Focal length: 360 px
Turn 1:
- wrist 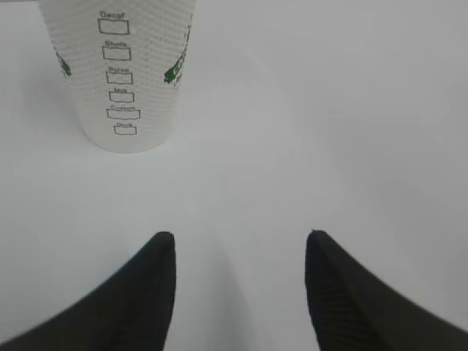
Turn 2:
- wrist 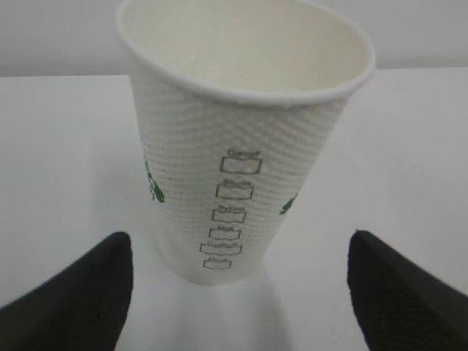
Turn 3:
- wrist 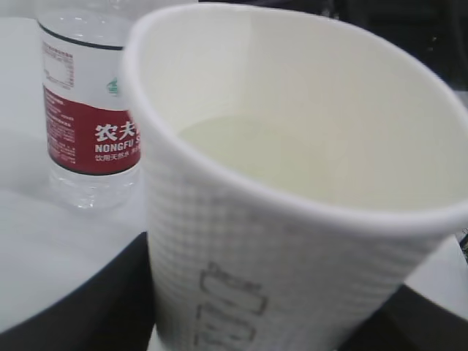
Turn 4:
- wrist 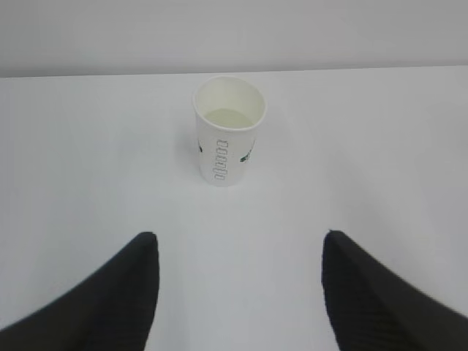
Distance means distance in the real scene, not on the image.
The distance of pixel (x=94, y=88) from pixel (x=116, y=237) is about 10.7 in.
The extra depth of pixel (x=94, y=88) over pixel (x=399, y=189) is 3.3 in.
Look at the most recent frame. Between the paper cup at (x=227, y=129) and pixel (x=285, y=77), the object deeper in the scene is pixel (x=285, y=77).
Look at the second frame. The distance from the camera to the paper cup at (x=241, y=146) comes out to 4.1 in.
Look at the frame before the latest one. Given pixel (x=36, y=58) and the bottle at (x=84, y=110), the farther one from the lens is pixel (x=36, y=58).
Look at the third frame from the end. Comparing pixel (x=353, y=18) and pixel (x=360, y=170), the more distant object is pixel (x=353, y=18).
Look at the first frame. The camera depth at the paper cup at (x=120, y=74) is 7.0 in.
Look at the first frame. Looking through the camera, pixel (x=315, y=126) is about 10.6 in away.
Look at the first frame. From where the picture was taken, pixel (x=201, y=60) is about 12.2 in away.
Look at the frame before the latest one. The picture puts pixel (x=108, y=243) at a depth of 9.9 in.
